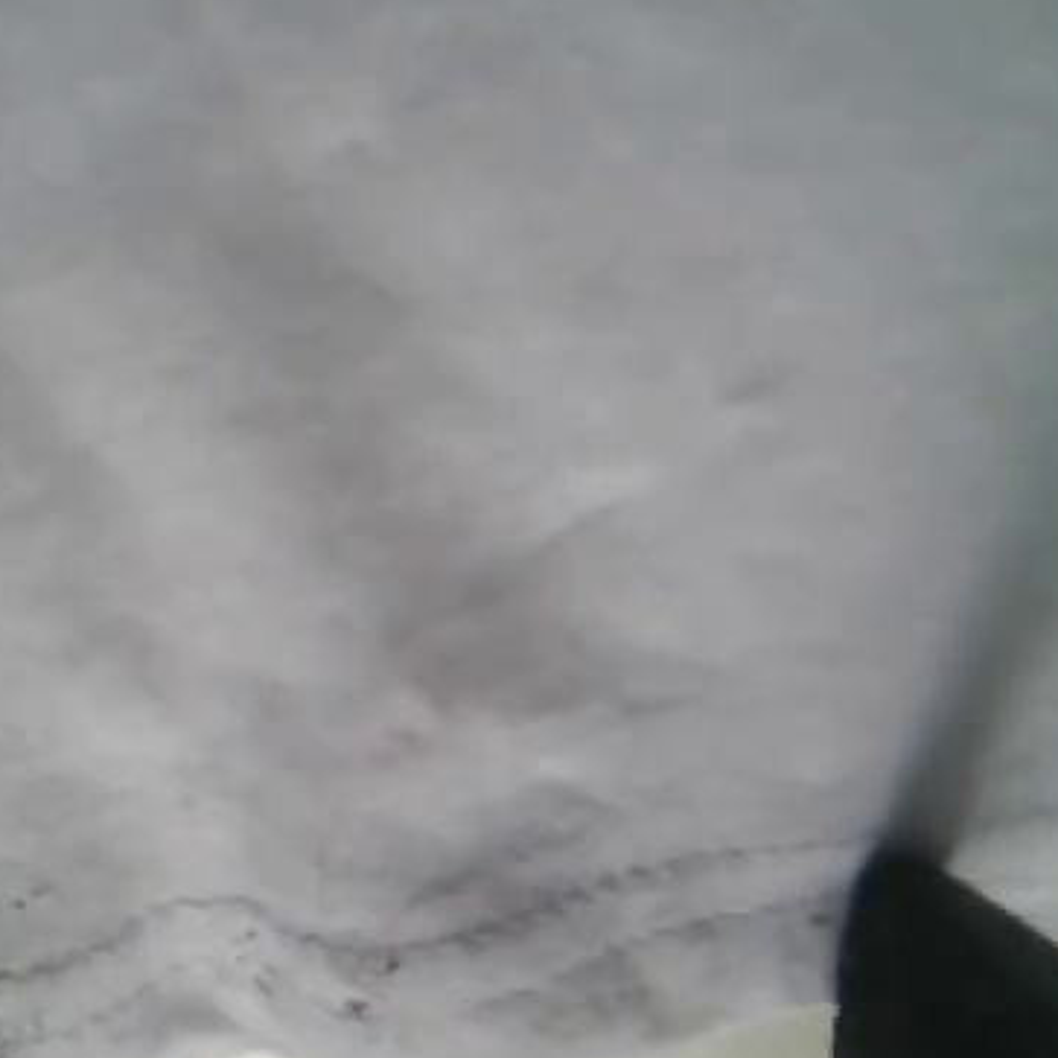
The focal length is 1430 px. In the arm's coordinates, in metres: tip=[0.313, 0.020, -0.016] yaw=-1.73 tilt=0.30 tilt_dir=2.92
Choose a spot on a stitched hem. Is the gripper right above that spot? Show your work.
Stitched hem: pixel (354, 980)
Spot straight below the gripper: (367, 976)
Error right in the image ≈ -0.001 m
Error up in the image ≈ 0.001 m
Image right, in the arm's axes = (cos(yaw), sin(yaw)) = (cos(-1.73), sin(-1.73)) = (-0.159, -0.987)
Image up, in the arm's axes = (-sin(yaw), cos(yaw)) = (0.987, -0.159)
Move = error right * image right + error up * image up = -0.001 * (-0.159, -0.987) + 0.001 * (0.987, -0.159) = (0.001, 0.001) m
Goal = tip + move = (0.313, 0.020) + (0.001, 0.001) = (0.314, 0.021) m
Distance to move = sqrt(0.001^2 + 0.001^2) = 0.001 m
Lined up (within 0.02 m)? 0.001 < 0.02, so yes
